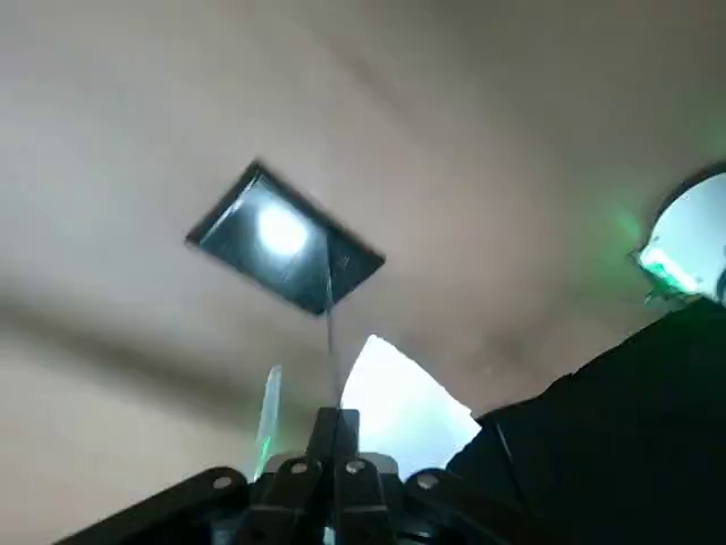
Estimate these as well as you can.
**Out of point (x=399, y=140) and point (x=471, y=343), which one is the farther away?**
point (x=471, y=343)

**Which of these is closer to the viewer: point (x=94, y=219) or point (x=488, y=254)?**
point (x=94, y=219)

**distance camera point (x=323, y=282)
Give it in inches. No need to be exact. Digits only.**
22

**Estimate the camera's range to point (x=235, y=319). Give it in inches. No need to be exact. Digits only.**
24

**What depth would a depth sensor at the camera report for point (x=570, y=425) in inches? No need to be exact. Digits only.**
31

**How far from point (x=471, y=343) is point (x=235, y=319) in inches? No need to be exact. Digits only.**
15

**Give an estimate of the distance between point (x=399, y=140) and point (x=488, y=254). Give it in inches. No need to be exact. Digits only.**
8

